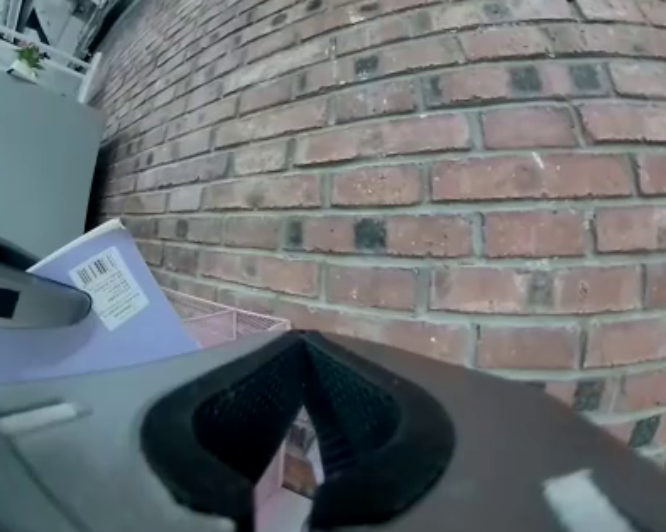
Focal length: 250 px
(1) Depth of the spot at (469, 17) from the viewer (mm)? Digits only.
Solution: 222
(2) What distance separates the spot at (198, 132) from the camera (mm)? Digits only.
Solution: 419
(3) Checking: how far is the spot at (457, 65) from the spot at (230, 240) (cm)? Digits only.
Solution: 40.6
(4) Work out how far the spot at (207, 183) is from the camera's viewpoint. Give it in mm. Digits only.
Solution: 411
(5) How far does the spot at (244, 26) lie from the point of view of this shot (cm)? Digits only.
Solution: 37.0
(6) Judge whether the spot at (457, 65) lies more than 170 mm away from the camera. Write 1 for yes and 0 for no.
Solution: 1
